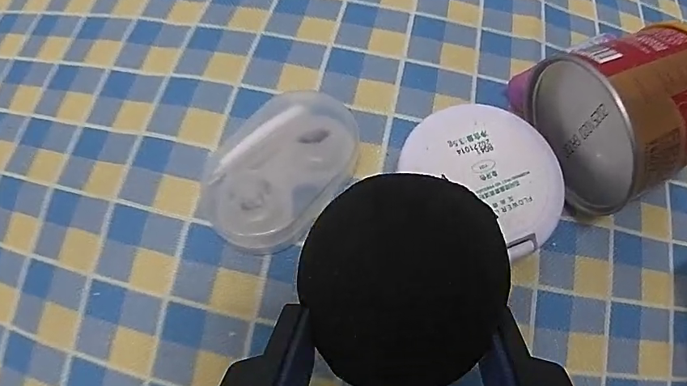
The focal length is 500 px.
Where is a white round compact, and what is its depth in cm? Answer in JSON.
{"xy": [487, 150], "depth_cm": 15.6}
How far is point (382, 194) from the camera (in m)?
0.116
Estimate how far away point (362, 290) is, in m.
0.114
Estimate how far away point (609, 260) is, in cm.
16.4
